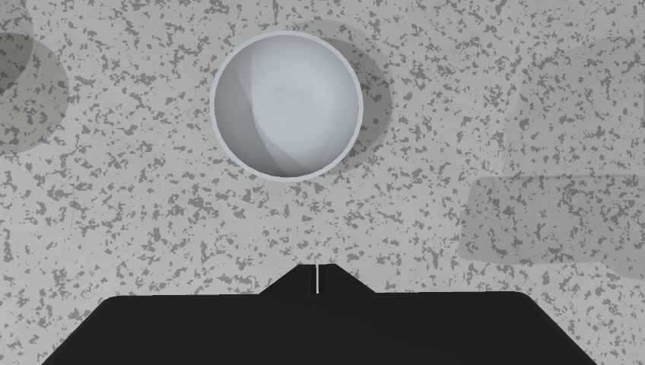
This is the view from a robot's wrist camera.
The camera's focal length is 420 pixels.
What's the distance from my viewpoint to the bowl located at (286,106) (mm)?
299 mm

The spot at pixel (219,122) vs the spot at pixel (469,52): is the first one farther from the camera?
no

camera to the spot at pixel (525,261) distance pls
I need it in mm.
312 mm

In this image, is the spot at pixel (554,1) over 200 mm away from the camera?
yes

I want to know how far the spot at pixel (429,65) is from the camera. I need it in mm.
314 mm

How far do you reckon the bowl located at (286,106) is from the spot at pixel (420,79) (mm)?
102 mm

